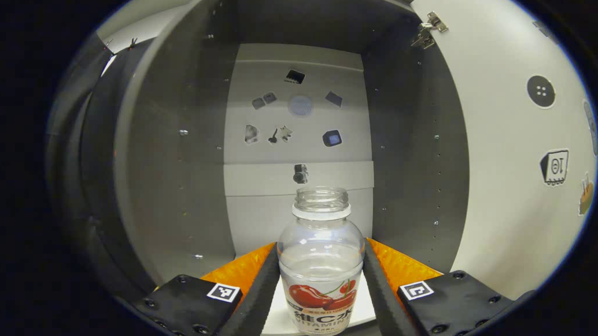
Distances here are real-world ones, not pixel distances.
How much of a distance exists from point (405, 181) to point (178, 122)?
14.94 inches

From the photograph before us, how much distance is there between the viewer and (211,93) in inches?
10.49

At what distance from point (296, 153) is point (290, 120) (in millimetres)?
87

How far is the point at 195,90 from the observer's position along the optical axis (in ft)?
0.655

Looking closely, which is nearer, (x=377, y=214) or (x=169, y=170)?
(x=169, y=170)

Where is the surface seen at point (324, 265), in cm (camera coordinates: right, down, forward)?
(1.5, 7.2, 10.4)

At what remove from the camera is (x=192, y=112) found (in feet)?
0.678

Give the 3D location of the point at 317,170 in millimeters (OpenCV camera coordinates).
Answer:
(40, 6, 403)

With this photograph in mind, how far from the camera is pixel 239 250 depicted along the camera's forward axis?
0.376m

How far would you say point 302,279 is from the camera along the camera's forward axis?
0.103m

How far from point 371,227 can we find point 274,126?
367mm

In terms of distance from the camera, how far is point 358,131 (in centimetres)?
42.7

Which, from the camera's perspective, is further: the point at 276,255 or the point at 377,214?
the point at 377,214

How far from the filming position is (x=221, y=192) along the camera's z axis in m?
0.347

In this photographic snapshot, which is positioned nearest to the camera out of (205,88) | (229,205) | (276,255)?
(276,255)

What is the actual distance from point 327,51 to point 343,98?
0.178m

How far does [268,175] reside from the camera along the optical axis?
38.6 cm

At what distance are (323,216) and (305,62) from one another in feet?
1.506

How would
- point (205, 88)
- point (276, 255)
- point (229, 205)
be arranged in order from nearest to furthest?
1. point (276, 255)
2. point (205, 88)
3. point (229, 205)

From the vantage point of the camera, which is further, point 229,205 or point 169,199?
point 229,205

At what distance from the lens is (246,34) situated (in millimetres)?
329

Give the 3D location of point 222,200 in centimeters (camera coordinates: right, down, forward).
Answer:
(-15.5, 7.5, 34.6)

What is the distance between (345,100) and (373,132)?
11.7 cm
